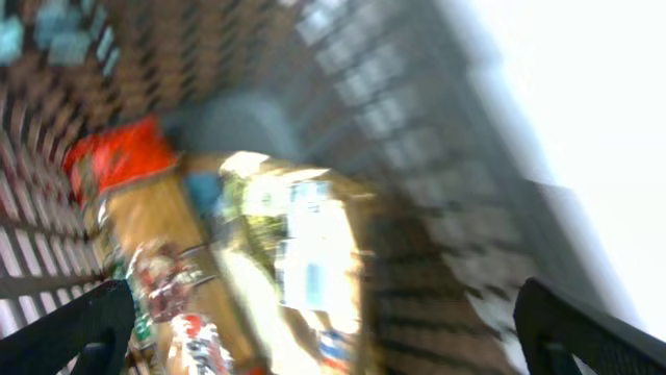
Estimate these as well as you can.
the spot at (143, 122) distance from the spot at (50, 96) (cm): 8.1
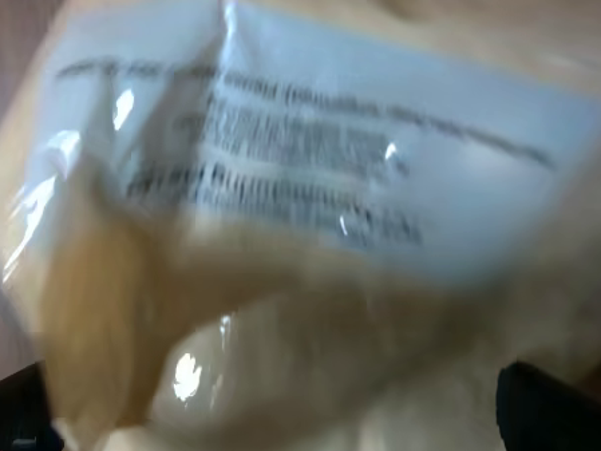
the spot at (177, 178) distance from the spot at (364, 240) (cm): 4.6
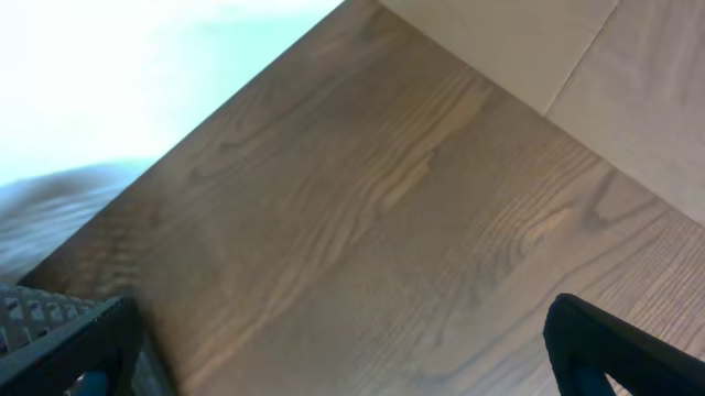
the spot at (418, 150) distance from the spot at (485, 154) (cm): 10.0
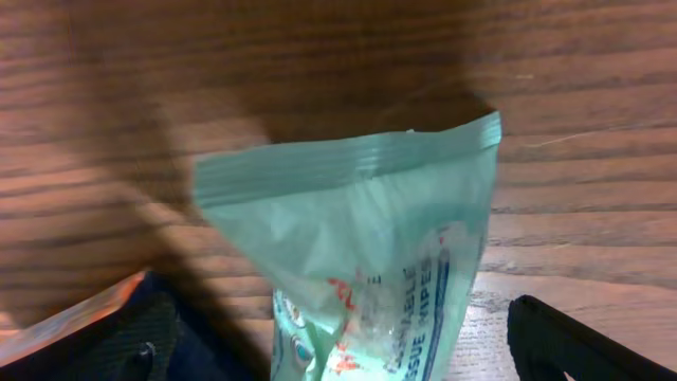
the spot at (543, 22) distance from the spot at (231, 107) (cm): 9.1
